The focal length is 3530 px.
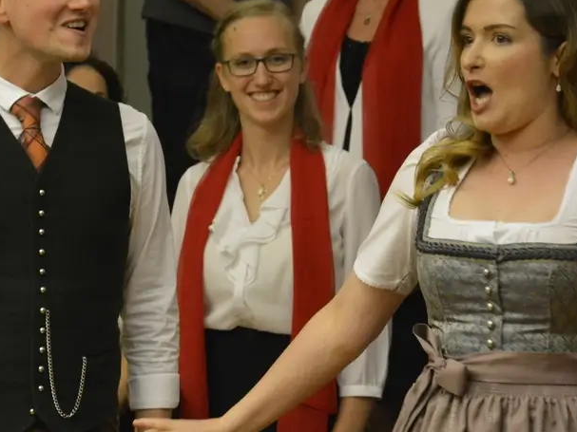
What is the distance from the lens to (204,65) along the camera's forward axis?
910cm

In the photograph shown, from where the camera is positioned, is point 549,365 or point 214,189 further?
point 214,189

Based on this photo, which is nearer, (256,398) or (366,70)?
(256,398)

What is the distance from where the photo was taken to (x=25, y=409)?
4.98 m

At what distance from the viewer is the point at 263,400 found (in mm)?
4799

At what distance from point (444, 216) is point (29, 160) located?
2.28 feet

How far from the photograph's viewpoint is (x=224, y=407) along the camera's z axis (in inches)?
261

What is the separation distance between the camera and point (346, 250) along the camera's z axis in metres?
6.71

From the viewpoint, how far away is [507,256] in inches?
177

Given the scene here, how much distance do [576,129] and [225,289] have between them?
2077 millimetres

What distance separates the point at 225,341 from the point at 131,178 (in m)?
1.45

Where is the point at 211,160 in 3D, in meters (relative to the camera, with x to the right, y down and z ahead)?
(-0.15, -0.11, 7.06)

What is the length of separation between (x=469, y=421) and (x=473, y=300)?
0.16 m

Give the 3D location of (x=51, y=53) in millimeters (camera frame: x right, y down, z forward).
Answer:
(-341, -234, 5076)

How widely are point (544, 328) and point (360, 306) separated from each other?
1.22 ft

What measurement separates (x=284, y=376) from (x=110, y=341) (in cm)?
46

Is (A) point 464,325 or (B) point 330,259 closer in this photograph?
(A) point 464,325

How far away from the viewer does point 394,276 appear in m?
4.78

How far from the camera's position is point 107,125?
5.23 m

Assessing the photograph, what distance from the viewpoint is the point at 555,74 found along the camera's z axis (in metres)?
4.64

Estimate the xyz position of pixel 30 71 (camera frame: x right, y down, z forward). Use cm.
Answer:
(-38, -21, 513)
